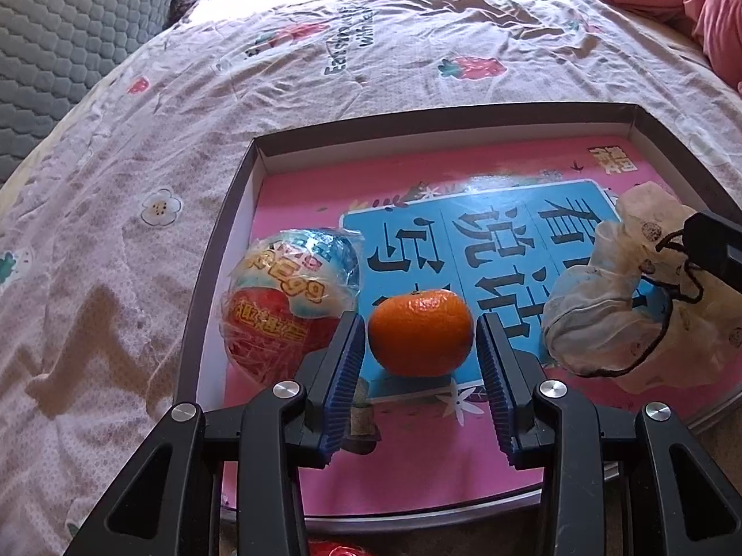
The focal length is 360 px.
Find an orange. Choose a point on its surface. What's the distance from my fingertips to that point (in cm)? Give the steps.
Where the fingertips would meet: pixel (423, 322), depth ≈ 13.1 cm
Orange: pixel (421, 334), depth ≈ 10.4 cm
Ahead = object depth - fingertip depth = 10.4 - 13.1 = -2.7 cm
Right of the fingertips ≈ 0.0 cm
Down from the fingertips ≈ -0.3 cm
Total distance = √(ahead² + right² + down²) = √((-2.7)² + 0.0² + (-0.3)²) = 2.7 cm
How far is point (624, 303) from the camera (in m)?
0.119
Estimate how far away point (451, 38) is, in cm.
38.9
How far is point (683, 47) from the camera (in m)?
0.485
